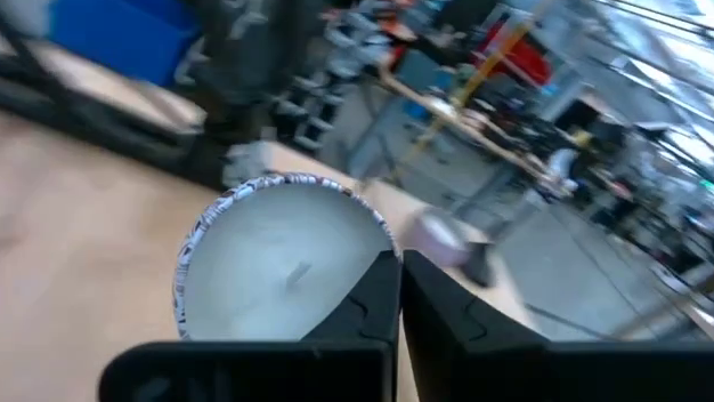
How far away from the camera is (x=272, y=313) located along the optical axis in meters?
0.110

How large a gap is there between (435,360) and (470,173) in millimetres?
3898

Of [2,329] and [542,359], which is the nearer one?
[542,359]

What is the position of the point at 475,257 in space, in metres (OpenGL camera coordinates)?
(0.130, -0.062, -0.404)

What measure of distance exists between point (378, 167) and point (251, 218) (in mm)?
2885

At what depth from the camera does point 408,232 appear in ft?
1.218

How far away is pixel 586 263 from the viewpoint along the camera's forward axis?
4.409 meters

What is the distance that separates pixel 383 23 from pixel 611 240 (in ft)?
17.206

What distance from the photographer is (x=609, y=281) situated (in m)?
4.397

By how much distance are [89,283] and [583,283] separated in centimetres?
445.2

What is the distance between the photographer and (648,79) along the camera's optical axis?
14.810 feet

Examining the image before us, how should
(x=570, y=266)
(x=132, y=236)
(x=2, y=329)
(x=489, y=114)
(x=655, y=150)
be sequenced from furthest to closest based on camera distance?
(x=655, y=150), (x=570, y=266), (x=489, y=114), (x=132, y=236), (x=2, y=329)

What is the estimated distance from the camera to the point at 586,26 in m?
4.362

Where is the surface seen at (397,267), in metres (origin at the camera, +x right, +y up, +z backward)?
(0.010, -0.017, -0.091)

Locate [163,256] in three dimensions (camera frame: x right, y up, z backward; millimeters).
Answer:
(-197, -56, -375)

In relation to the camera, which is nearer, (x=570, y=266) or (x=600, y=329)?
(x=600, y=329)

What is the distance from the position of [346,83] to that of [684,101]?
4847 millimetres

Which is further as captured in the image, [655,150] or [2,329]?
[655,150]

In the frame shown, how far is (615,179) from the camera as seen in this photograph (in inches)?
200.41

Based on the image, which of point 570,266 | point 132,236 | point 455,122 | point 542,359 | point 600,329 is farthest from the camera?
point 570,266

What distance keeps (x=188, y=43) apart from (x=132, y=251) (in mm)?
1797

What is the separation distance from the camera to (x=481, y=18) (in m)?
4.126

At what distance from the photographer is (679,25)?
3965 millimetres
